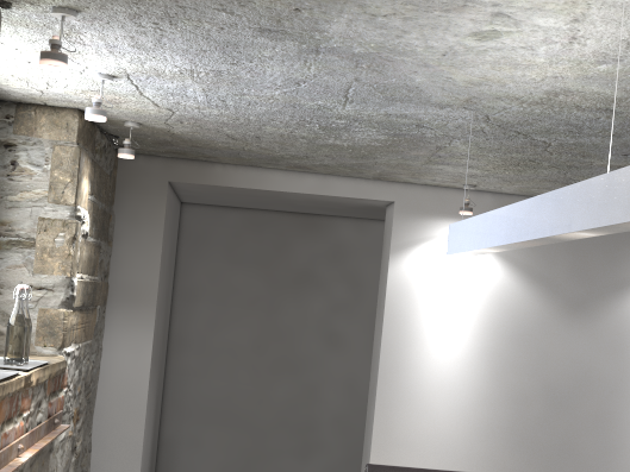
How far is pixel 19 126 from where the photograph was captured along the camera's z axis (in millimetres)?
4607

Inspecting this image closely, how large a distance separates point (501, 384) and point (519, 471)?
1.71 ft

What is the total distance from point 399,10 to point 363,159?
272 cm

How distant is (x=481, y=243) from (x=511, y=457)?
3.14m

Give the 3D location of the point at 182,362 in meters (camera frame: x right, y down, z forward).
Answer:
(-0.92, 0.88, 7.30)

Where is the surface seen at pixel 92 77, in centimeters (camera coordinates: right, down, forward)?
(-81, -57, 391)

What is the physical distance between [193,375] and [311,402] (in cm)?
84

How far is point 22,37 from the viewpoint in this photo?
3360 mm

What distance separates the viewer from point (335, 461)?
7.34 m

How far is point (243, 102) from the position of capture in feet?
13.5

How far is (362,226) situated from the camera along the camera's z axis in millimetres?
7445

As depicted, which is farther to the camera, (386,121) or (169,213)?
(169,213)

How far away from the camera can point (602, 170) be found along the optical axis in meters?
4.90

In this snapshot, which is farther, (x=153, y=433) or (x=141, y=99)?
(x=153, y=433)

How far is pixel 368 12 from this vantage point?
2.68m

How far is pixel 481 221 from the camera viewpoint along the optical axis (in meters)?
3.28

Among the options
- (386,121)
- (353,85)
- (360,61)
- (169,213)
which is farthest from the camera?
(169,213)

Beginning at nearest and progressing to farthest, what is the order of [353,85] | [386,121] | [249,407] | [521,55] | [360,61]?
1. [521,55]
2. [360,61]
3. [353,85]
4. [386,121]
5. [249,407]

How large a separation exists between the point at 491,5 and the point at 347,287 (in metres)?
4.98

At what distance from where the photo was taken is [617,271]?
6.17 meters

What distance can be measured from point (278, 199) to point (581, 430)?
90.5 inches

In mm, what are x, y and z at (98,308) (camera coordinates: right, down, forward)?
(-1143, 385, 5590)

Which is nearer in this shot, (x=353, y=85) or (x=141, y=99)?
(x=353, y=85)
